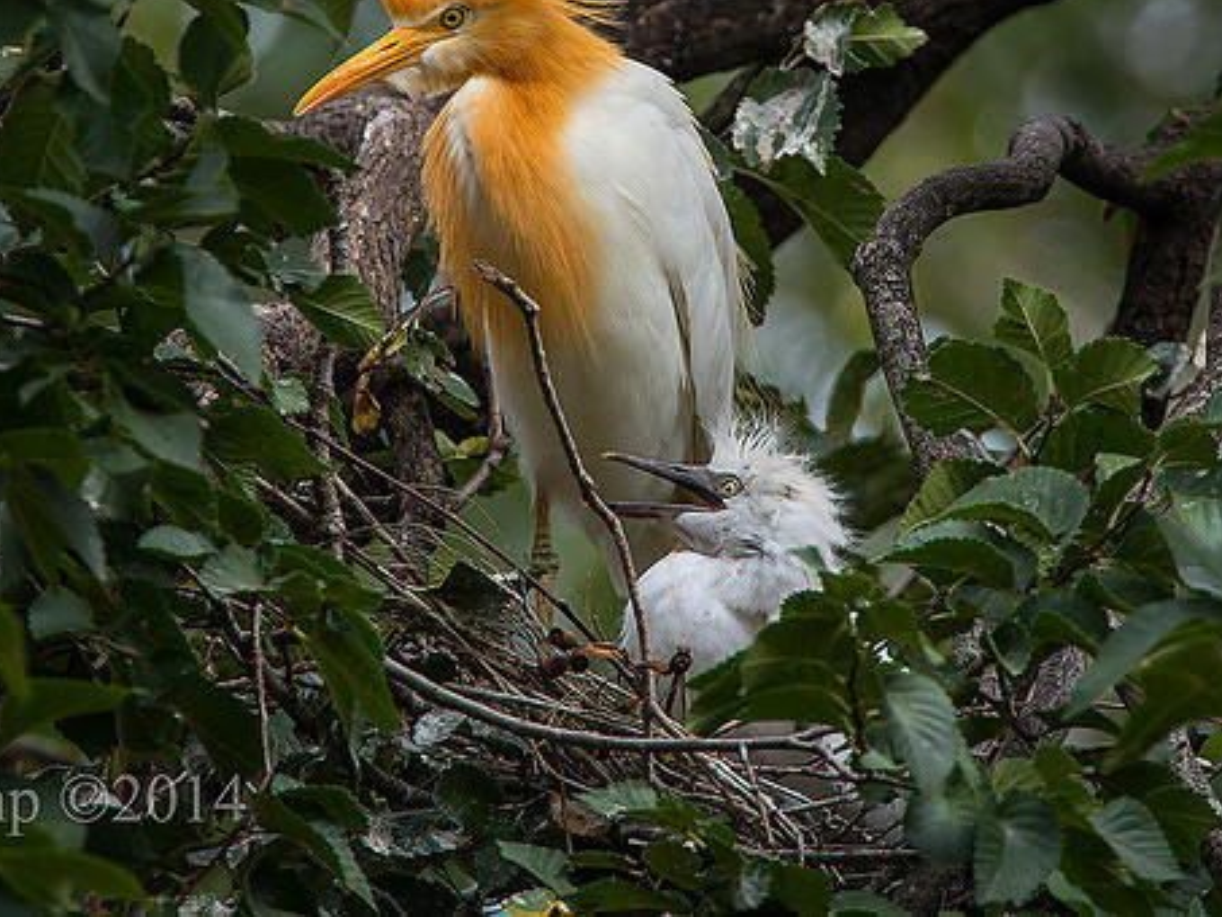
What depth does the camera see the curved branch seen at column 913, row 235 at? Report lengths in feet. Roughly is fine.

4 ft

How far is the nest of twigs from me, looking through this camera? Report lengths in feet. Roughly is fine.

4 ft

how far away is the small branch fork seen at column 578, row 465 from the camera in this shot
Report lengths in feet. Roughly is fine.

3 ft

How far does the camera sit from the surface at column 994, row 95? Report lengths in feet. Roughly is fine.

7 ft

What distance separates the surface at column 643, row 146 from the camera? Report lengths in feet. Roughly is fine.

5 ft

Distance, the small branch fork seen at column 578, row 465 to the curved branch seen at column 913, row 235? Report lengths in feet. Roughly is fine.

1 ft

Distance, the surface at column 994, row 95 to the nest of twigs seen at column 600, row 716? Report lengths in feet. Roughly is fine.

3 ft

